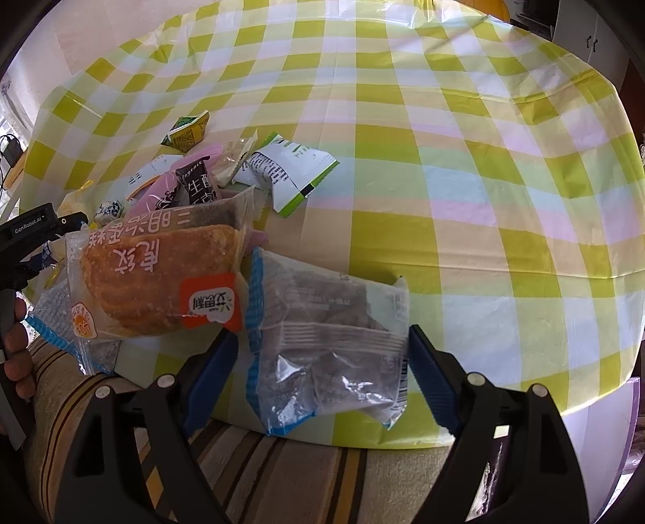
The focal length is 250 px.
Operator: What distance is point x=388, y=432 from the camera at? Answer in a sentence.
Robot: It's 10 centimeters away.
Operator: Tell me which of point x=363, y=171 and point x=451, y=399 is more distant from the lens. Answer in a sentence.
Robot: That's point x=363, y=171.
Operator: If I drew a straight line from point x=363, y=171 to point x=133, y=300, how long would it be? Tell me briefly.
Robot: Just about 17 centimeters.
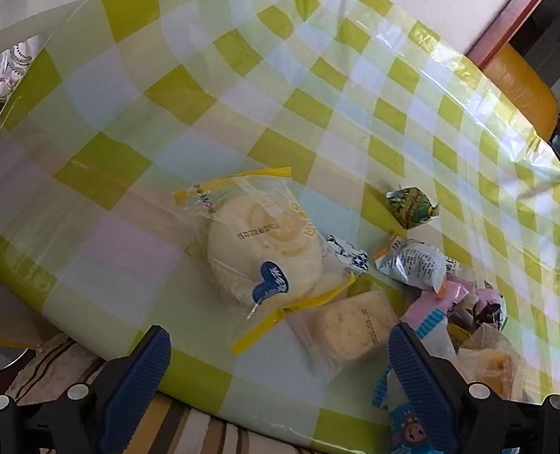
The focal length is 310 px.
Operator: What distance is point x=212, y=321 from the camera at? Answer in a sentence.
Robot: It's 17 centimeters away.
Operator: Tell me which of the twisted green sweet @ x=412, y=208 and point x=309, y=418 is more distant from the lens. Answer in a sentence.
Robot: That's the twisted green sweet @ x=412, y=208.
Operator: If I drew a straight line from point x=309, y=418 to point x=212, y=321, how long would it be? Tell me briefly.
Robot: Just about 8 centimeters.
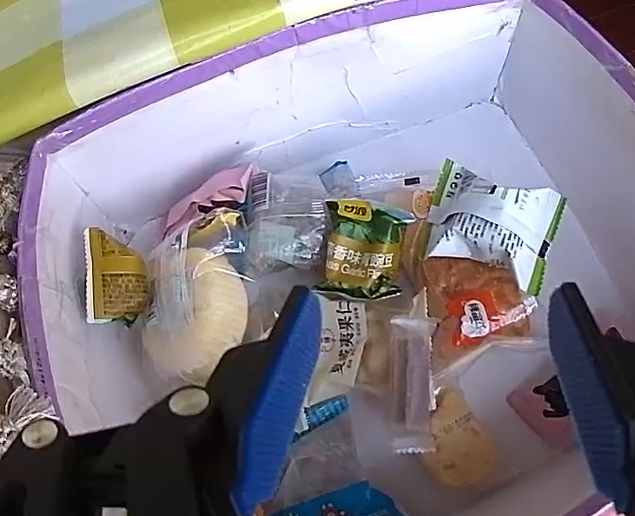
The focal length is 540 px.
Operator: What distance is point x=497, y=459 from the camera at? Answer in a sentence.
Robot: It's 27 centimeters away.
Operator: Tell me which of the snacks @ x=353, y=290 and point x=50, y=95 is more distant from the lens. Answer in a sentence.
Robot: That's the snacks @ x=353, y=290.
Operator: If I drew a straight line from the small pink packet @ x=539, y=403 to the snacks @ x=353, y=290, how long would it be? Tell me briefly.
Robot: Just about 12 centimeters.
